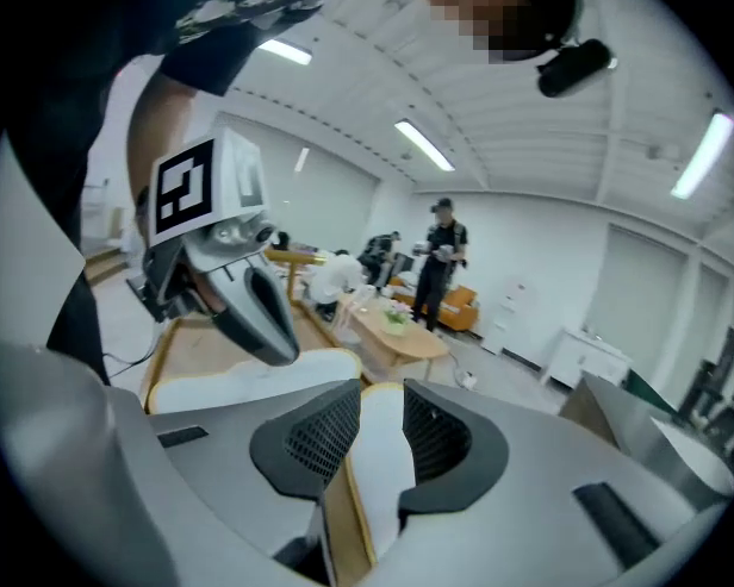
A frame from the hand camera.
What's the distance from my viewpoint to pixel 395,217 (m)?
4.09 m
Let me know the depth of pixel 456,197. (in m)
3.22 m
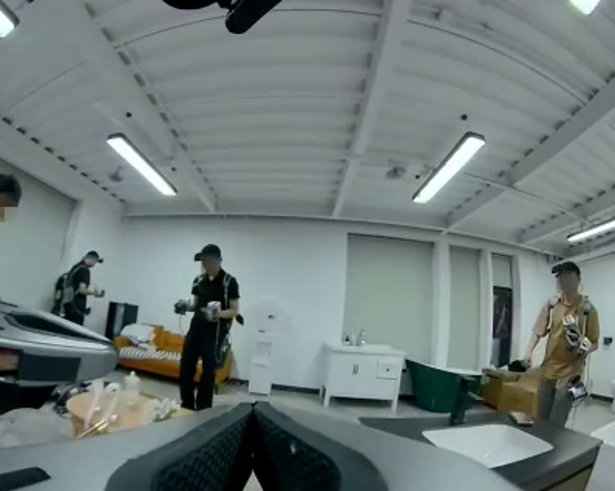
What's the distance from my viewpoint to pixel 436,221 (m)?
3.72 m
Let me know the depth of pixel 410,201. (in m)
3.46 m
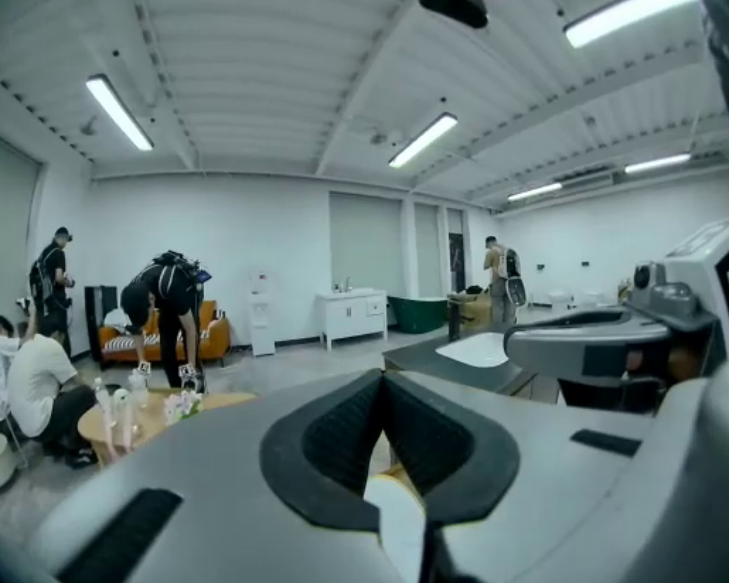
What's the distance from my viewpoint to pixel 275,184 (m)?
2.97 m
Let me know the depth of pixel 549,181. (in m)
3.13 m
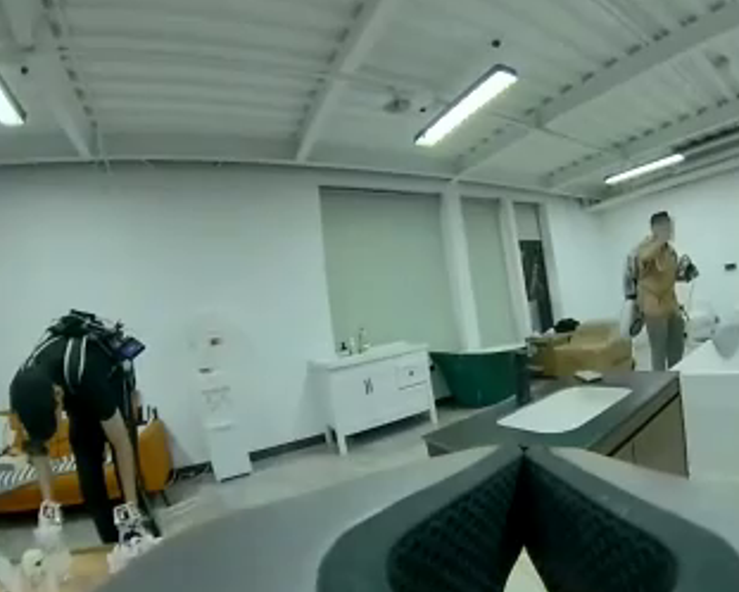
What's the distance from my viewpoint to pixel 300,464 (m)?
3.00 m
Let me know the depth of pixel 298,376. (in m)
3.48 m
